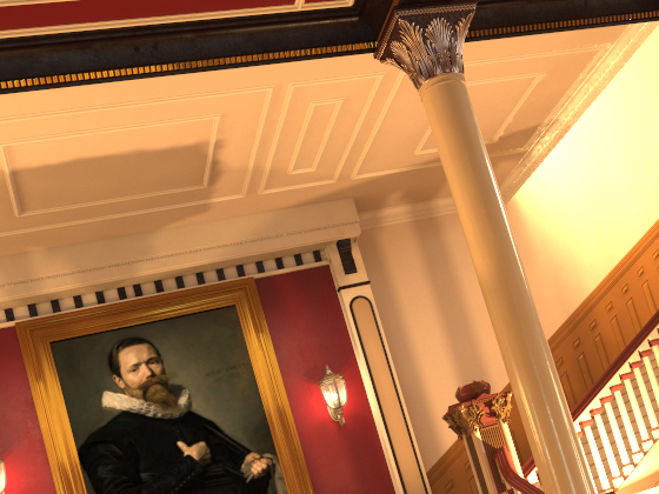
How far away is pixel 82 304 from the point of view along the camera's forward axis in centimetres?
1182

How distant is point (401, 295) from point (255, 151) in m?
3.16

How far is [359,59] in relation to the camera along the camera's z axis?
30.5 feet

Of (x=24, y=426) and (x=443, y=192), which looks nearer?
(x=24, y=426)

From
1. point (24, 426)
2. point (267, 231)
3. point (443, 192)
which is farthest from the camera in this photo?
point (443, 192)

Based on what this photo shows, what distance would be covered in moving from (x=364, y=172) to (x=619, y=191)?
4152 millimetres

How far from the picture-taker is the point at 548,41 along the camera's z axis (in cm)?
987

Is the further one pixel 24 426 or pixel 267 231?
pixel 267 231

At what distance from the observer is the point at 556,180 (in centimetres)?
1375

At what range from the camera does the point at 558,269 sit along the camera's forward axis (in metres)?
13.3

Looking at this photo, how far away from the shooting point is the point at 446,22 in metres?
7.87

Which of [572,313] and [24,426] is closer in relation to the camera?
[24,426]

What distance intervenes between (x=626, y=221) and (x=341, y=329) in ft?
14.4

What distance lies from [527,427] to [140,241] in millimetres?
5901

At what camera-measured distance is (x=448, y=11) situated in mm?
7865

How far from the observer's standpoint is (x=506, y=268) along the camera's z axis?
24.1 ft

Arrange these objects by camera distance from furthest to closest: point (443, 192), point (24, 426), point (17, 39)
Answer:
1. point (443, 192)
2. point (24, 426)
3. point (17, 39)

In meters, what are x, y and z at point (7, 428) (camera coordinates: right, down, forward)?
(-3.26, 1.91, 11.16)

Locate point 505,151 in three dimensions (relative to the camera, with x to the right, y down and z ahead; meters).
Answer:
(2.07, -1.14, 12.26)

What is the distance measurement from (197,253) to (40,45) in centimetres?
441

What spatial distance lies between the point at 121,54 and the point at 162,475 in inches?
199

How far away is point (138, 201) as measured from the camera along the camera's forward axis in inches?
432

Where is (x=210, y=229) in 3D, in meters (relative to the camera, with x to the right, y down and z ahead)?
(-1.30, -0.16, 11.93)
